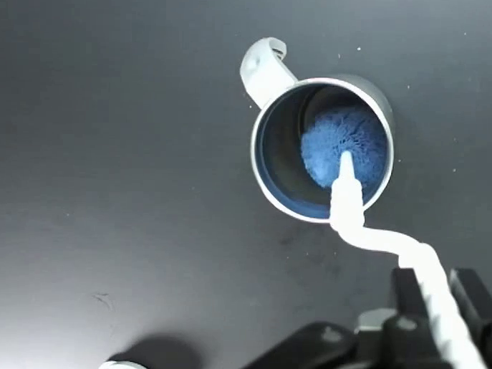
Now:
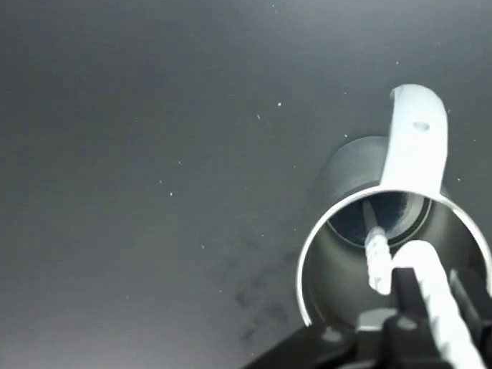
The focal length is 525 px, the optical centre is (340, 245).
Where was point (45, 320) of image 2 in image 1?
[118, 194]
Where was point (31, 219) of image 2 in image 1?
[126, 104]
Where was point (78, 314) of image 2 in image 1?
[148, 195]
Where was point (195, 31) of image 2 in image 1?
out of view
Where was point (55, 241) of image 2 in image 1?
[143, 127]
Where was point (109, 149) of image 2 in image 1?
[207, 57]
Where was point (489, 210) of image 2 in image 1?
out of view
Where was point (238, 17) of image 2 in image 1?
out of view
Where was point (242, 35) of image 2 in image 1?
out of view
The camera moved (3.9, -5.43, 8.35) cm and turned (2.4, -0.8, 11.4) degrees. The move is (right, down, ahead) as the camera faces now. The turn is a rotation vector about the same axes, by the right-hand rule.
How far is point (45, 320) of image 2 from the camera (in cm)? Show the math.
Match in image 1: (118, 194)
Lens distortion: small
With the camera's turn undone = (118, 194) rotated by (-2.4, 0.8, -11.4) degrees = (123, 260)
Shift in x = 123 − 45 = 78 px
Pixels from centre = 123 − 340 = -217 px
Depth = (focal length × move right − pixels from centre × move ahead) / shift = (525 × 3.9 − (-217) × 8.35) / 78 = (2047.5 − (-1811.95)) / 78 = 3859.45 / 78 = 49.5 cm
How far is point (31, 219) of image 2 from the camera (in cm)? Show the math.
Match in image 1: (126, 104)
Lens distortion: small
With the camera's turn undone = (126, 104) rotated by (-2.4, 0.8, -11.4) degrees = (115, 171)
Shift in x = 115 − 31 = 84 px
Pixels from centre = 115 − 340 = -225 px
Depth = (focal length × move right − pixels from centre × move ahead) / shift = (525 × 3.9 − (-225) × 8.35) / 84 = (2047.5 − (-1878.75)) / 84 = 3926.25 / 84 = 46.7 cm
